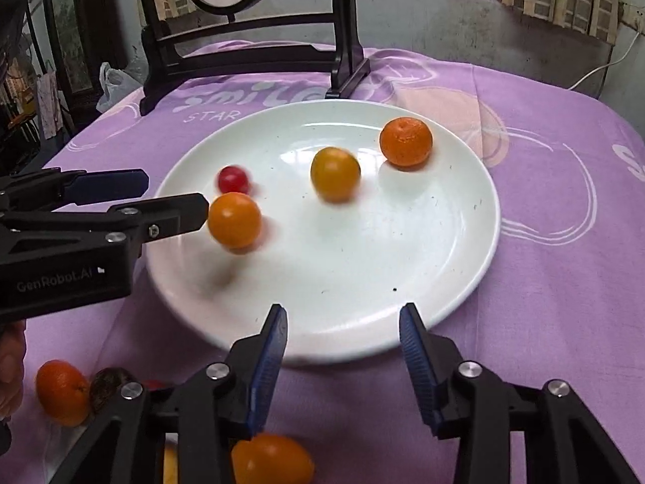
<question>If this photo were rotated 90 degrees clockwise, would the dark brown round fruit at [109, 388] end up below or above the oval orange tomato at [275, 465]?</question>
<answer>above</answer>
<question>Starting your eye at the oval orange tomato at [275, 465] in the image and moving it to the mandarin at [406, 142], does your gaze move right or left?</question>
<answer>right</answer>
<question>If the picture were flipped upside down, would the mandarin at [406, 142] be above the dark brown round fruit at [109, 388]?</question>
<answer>no</answer>
